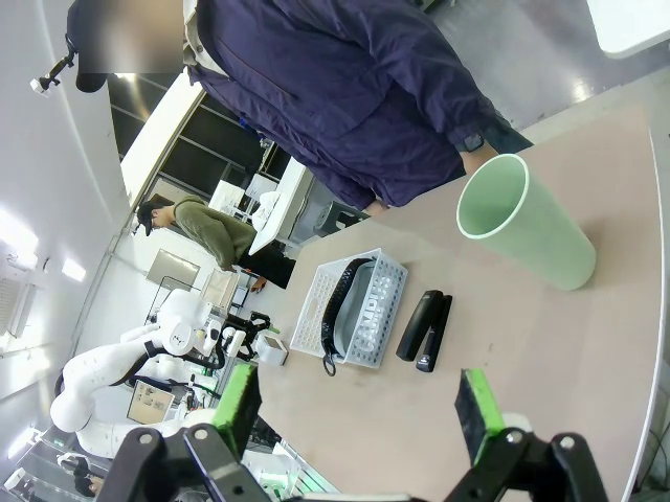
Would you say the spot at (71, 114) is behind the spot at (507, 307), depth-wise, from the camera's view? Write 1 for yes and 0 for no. 1
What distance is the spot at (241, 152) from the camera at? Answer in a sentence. Its depth is about 636.4 centimeters.
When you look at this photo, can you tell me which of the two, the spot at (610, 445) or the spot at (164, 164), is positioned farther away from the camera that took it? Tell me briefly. The spot at (164, 164).
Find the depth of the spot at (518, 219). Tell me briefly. Roughly 28.9 centimeters from the viewpoint.
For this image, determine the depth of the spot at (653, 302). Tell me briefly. Roughly 26.7 centimeters from the viewpoint.
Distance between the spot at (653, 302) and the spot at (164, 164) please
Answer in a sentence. The distance is about 691.9 centimeters.
